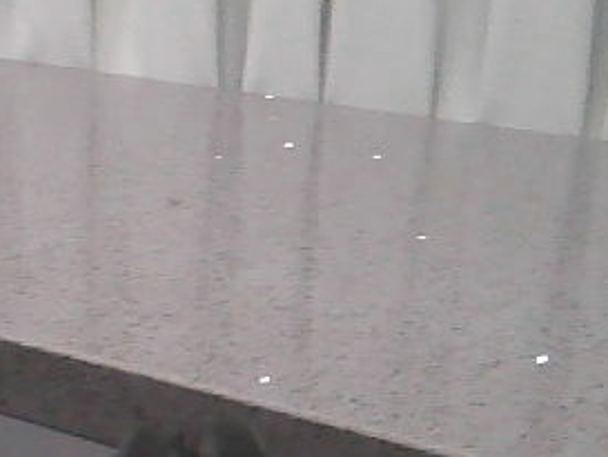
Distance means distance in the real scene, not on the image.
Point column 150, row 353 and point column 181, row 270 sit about 0.11 m from each other.
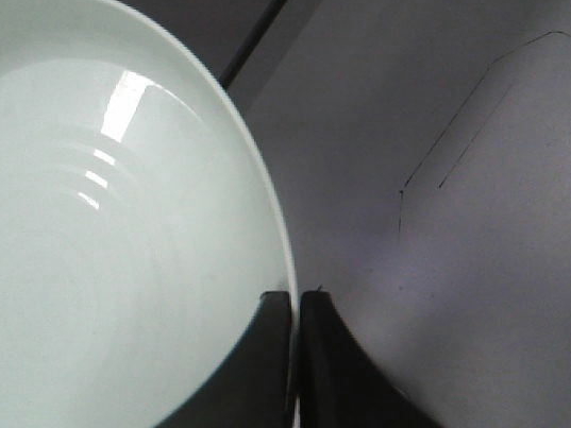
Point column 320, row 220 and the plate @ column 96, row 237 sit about 1.00 m from each other.
